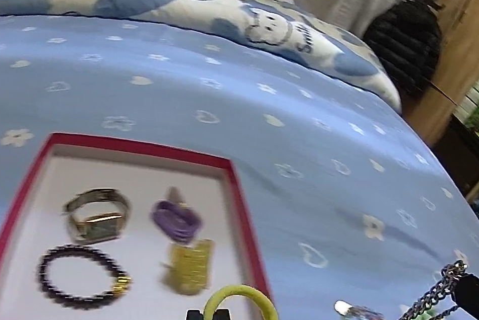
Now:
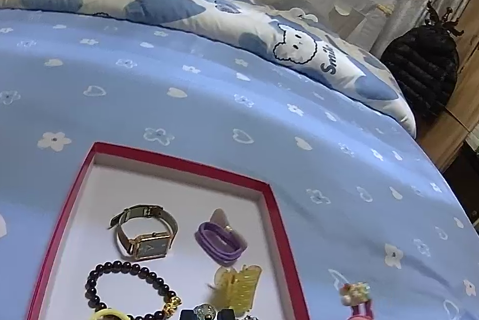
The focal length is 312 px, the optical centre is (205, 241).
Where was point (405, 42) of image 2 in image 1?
[387, 19]
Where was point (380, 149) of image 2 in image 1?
[360, 123]
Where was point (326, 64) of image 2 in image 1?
[301, 43]
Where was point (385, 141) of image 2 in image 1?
[366, 115]
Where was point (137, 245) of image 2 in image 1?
[88, 228]
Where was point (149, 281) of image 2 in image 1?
[100, 262]
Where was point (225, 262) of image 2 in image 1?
[181, 240]
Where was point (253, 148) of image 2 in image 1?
[218, 128]
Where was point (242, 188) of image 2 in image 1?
[202, 166]
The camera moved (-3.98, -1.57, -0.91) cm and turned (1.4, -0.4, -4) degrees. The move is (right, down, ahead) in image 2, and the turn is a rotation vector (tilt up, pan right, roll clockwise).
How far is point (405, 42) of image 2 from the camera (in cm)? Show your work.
Match in image 1: (387, 19)
Lens distortion: too large to triangulate
Estimated depth: about 154.3 cm
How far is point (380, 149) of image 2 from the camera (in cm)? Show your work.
Match in image 1: (360, 123)
Lens distortion: too large to triangulate
Estimated depth: about 71.9 cm
